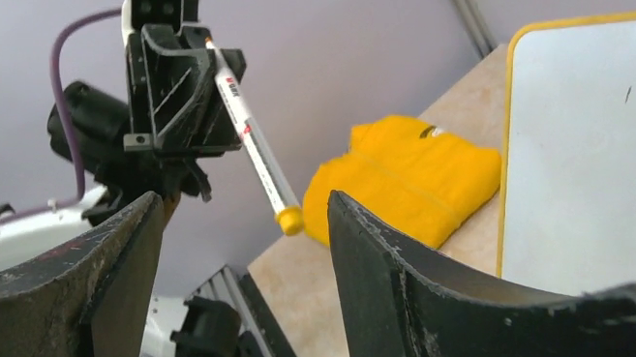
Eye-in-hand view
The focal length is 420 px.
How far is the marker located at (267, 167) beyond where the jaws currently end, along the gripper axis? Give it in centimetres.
2.1
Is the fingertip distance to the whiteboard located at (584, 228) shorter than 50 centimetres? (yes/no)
yes
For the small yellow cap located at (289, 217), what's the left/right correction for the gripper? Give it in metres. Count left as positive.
-0.016
